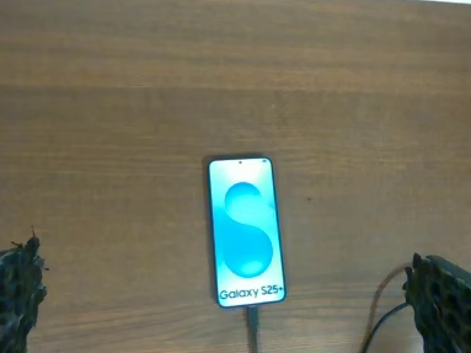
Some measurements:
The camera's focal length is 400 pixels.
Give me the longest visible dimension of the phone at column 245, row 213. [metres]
0.158

